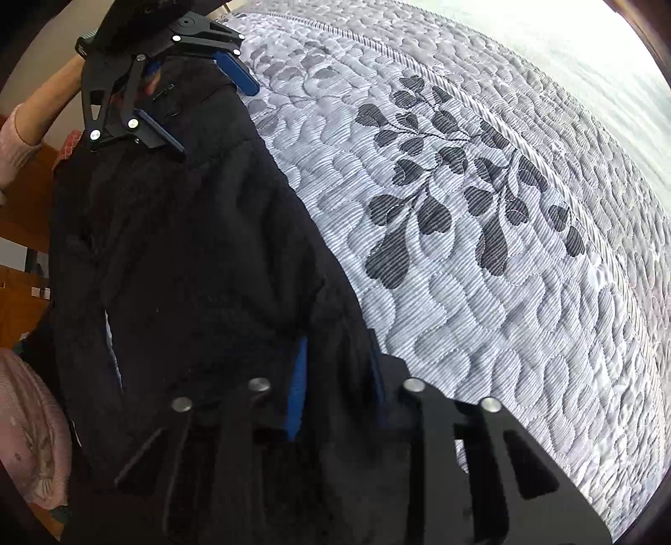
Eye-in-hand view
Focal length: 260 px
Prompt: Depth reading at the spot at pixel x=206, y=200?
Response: The camera's distance to the spot at pixel x=206, y=200 comes out to 168 millimeters.

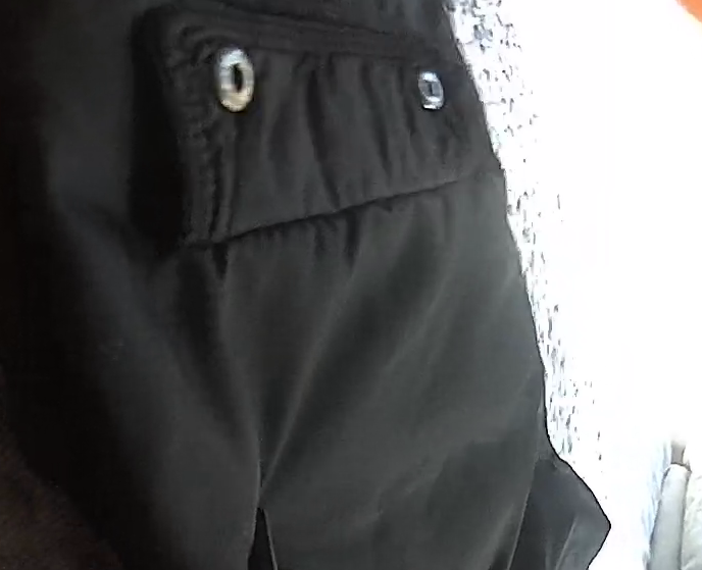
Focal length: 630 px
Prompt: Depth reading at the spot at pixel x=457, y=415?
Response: The camera's distance to the spot at pixel x=457, y=415 comes out to 172 millimeters.

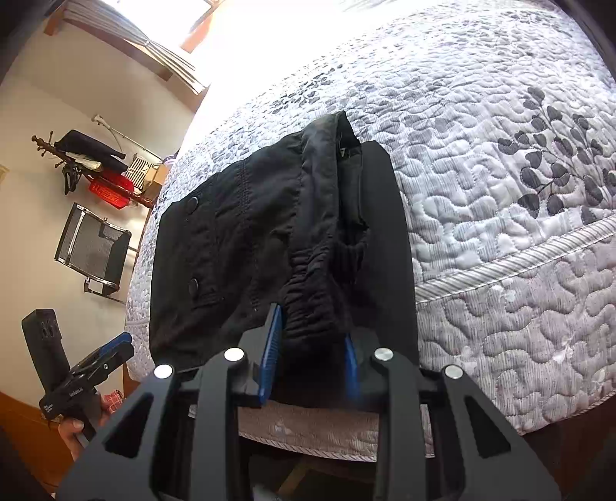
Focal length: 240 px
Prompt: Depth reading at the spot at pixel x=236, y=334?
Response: The camera's distance to the spot at pixel x=236, y=334 comes out to 163 millimeters.

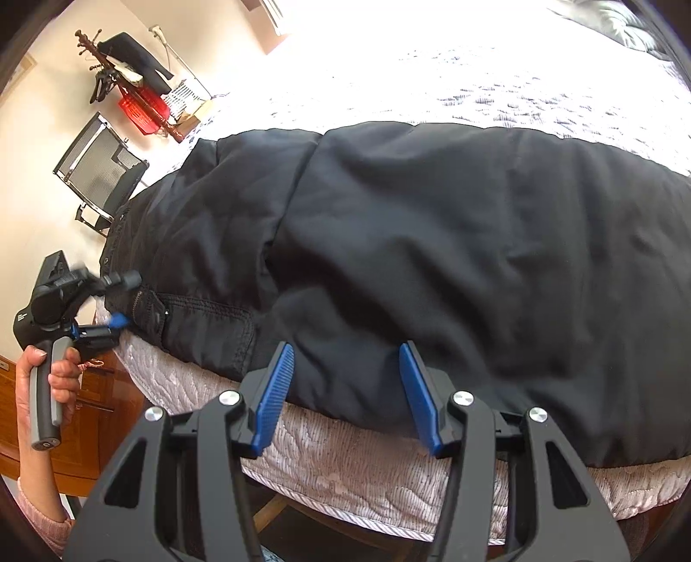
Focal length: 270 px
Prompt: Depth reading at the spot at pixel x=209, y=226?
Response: The camera's distance to the spot at pixel x=209, y=226 comes out to 183 millimeters.

